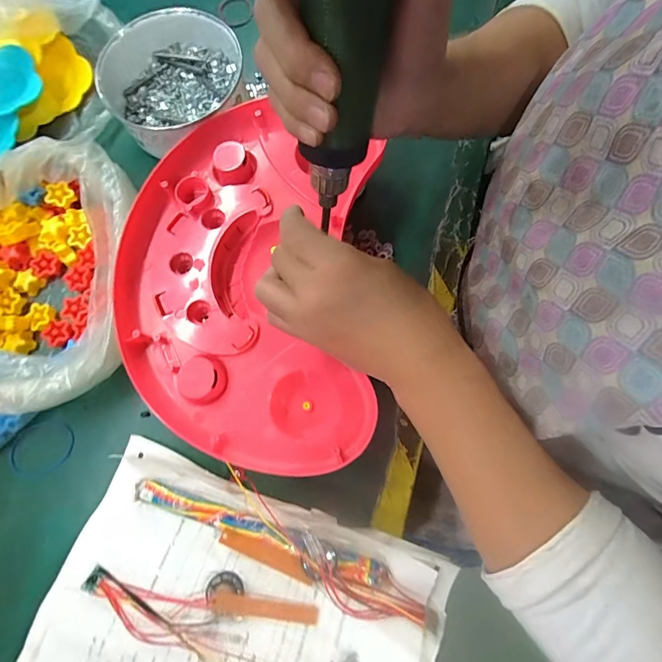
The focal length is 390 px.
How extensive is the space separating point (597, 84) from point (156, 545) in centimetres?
41.4

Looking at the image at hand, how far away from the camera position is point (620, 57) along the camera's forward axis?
0.188m

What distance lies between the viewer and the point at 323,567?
0.293 metres

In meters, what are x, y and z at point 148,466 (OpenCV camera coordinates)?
(-0.159, 0.118, 0.331)

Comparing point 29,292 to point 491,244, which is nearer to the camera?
point 491,244

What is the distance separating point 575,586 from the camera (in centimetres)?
19.3

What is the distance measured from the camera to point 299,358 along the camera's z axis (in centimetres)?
32.4

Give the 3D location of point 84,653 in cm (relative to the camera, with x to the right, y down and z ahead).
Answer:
(-18.2, 23.9, 27.9)

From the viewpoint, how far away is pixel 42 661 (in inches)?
10.97

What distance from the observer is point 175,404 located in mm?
320

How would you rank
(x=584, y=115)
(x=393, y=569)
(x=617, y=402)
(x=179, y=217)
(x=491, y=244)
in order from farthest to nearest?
(x=179, y=217) → (x=393, y=569) → (x=491, y=244) → (x=584, y=115) → (x=617, y=402)

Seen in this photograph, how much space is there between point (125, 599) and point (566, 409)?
0.326 meters

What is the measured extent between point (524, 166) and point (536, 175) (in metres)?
0.015

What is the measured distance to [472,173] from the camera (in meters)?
0.403

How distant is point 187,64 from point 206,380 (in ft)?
1.164

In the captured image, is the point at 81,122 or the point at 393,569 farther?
the point at 81,122

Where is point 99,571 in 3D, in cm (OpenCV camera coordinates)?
(-17.7, 18.4, 28.9)

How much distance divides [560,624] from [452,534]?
19.9 centimetres

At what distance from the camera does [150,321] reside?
360 millimetres

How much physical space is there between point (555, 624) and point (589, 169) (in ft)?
0.758

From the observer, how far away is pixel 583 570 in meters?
0.195

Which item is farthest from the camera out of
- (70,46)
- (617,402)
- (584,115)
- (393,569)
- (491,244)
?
(70,46)

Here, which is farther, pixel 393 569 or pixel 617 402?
pixel 393 569
